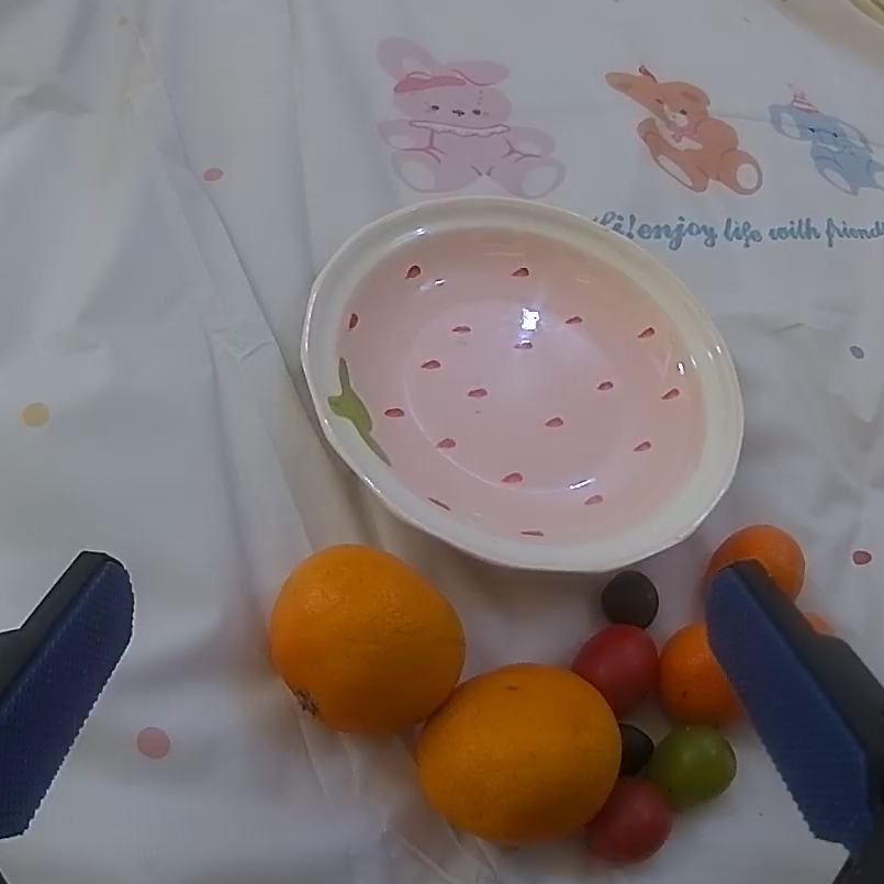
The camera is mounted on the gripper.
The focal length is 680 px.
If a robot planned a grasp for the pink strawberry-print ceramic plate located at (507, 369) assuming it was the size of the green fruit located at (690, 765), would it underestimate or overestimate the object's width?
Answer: underestimate
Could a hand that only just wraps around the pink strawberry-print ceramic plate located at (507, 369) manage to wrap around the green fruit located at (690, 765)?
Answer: yes
